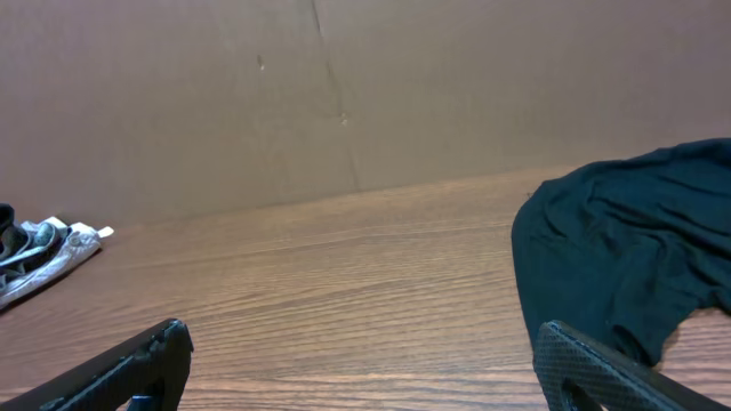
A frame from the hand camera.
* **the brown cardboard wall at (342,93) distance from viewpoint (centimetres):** 56.9
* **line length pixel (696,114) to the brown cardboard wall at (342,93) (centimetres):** 52.0
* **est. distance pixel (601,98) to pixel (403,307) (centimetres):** 43.5
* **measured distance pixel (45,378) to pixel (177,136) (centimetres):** 38.3
